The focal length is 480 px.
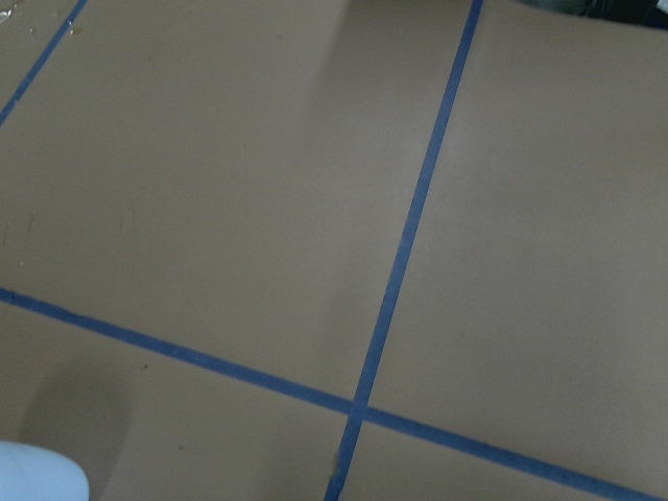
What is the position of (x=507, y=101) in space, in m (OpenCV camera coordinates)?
(0.149, -0.127, 0.417)

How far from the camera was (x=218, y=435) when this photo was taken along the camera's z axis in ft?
1.088

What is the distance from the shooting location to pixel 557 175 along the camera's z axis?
387mm

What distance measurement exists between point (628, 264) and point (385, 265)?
0.178 m

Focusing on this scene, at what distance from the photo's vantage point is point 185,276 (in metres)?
0.378

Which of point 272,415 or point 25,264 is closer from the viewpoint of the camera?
point 272,415

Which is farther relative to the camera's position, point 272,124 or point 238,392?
point 272,124

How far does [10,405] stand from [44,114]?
0.865 ft

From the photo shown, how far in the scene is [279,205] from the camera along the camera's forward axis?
1.300ft

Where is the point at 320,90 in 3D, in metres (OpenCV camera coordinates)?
(-0.013, -0.144, 0.437)

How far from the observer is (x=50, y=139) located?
44.0cm

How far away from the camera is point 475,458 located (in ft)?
1.030

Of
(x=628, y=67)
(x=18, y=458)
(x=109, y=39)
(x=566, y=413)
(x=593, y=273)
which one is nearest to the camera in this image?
(x=18, y=458)

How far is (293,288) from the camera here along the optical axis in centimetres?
36.8

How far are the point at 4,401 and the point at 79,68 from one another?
12.25 inches

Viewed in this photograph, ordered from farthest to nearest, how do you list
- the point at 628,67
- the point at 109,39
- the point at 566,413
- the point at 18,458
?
the point at 109,39, the point at 628,67, the point at 566,413, the point at 18,458

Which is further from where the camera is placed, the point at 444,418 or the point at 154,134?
the point at 154,134

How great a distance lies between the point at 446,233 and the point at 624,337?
5.62 inches

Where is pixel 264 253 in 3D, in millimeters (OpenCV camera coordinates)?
(-56, 3, 381)

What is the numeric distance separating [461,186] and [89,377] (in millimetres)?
320

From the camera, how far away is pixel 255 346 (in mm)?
353

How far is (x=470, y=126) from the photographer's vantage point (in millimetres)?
410

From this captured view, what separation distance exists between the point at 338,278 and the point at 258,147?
0.140 metres
